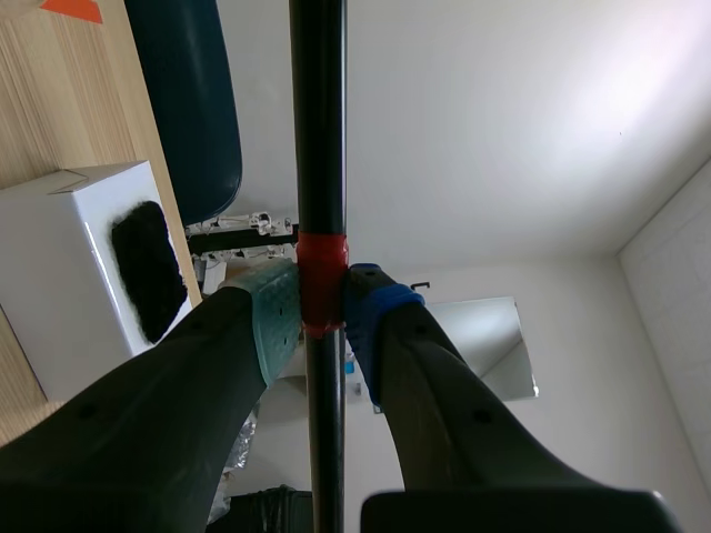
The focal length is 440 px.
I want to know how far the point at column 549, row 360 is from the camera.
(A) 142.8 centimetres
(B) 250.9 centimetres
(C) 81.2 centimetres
B
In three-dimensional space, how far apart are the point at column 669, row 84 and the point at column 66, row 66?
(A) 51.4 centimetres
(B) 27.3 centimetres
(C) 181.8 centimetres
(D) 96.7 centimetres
C
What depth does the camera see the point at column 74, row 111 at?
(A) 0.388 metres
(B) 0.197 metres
A
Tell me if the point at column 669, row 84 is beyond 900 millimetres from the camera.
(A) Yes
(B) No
A
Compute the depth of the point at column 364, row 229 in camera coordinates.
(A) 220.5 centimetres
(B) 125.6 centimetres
A
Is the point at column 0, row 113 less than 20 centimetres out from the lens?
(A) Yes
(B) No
B
